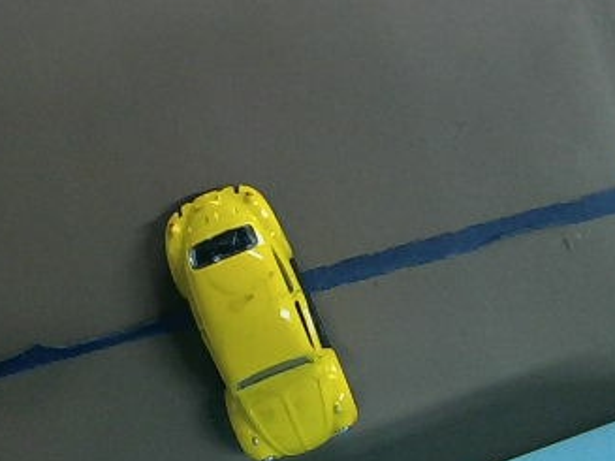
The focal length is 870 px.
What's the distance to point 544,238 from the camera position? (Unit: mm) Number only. 361
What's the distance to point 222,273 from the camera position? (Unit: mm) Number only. 318
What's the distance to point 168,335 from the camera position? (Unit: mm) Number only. 357
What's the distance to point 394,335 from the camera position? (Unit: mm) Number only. 361
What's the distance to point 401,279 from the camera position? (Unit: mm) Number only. 359
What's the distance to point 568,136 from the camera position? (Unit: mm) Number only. 358
